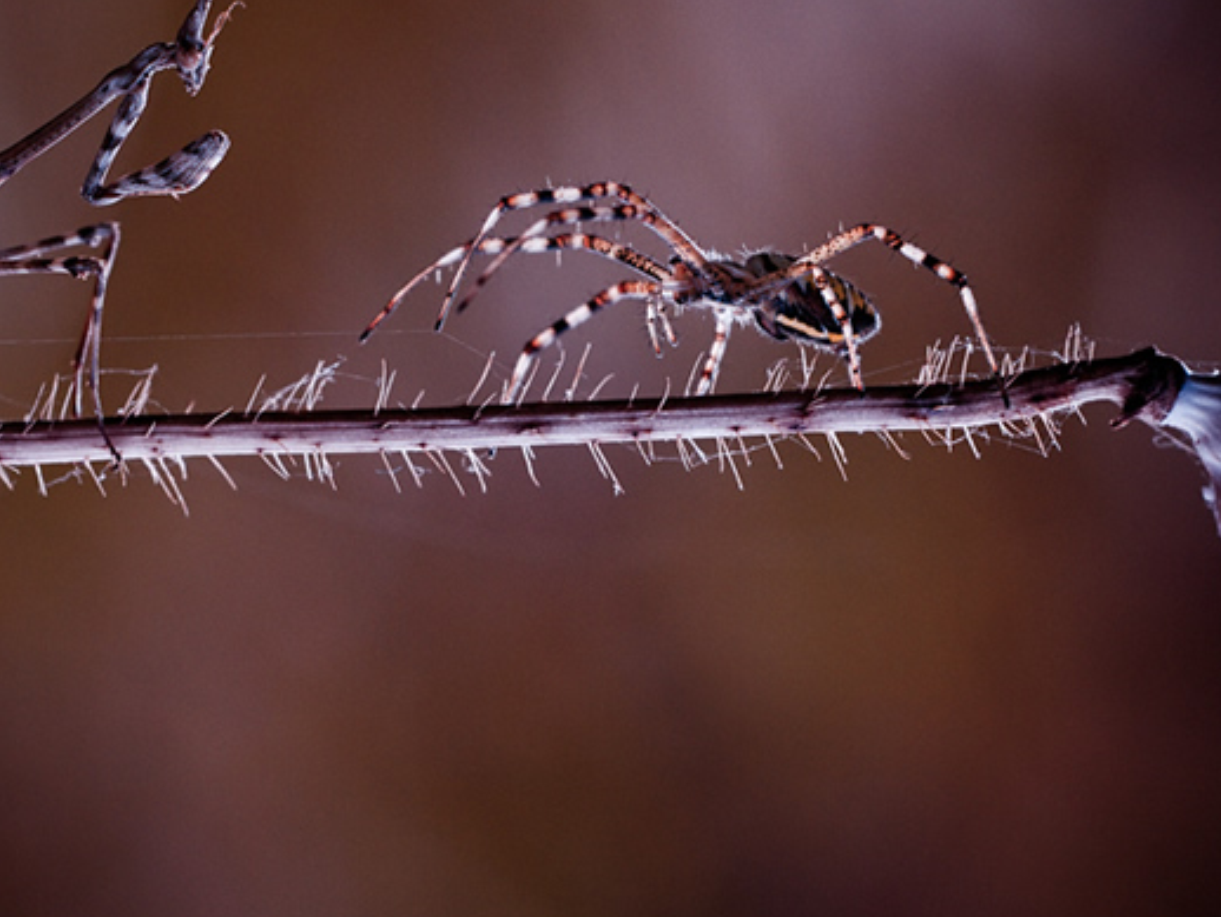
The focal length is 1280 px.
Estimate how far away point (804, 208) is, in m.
0.113
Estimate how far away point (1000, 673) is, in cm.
11.0
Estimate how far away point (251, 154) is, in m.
0.119
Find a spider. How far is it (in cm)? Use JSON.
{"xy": [689, 281], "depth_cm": 8.1}
